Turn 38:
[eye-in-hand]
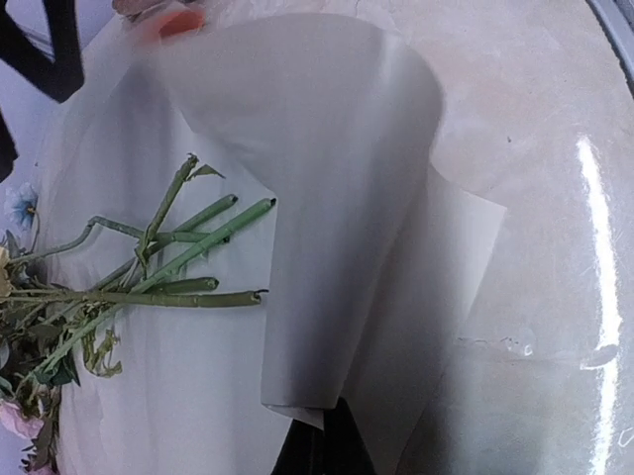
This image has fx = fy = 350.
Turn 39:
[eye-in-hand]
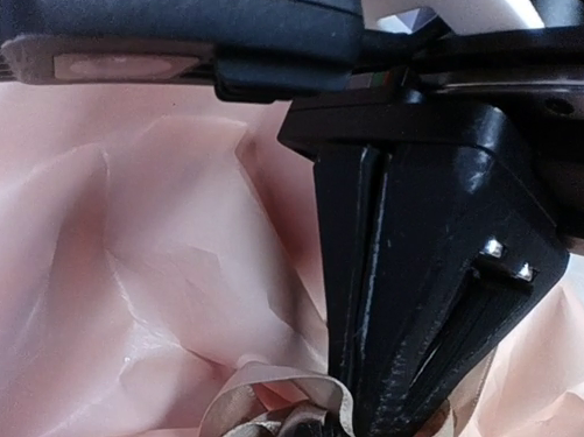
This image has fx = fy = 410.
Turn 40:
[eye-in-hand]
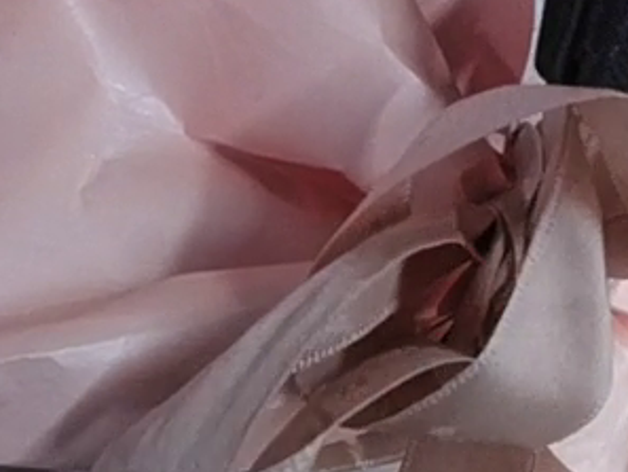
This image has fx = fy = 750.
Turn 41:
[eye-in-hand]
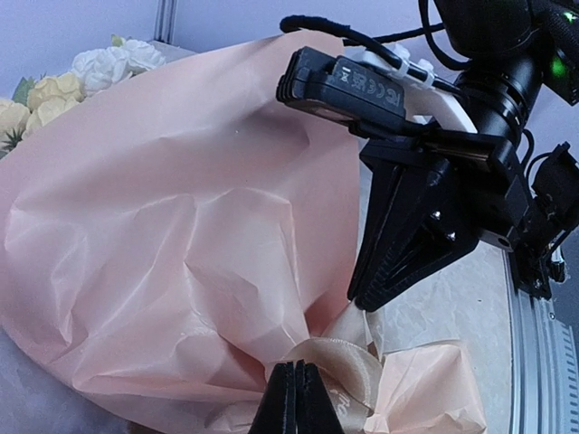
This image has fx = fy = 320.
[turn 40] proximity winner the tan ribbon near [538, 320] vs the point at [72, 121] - the tan ribbon near [538, 320]
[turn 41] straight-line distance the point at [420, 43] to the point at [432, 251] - 443 millimeters
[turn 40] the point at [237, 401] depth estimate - 87 millimeters
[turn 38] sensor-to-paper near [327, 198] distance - 130 millimeters
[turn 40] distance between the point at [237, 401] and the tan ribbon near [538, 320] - 40 millimeters
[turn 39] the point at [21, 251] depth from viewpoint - 114 millimeters
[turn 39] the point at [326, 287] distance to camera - 95 millimeters
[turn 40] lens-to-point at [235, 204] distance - 143 millimeters
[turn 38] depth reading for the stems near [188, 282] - 165 millimeters
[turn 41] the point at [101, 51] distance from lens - 209 millimeters
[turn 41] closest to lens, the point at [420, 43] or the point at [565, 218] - the point at [565, 218]
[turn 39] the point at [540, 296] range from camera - 96 millimeters
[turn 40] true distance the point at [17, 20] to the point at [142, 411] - 72 millimeters
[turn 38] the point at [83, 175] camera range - 282 millimeters
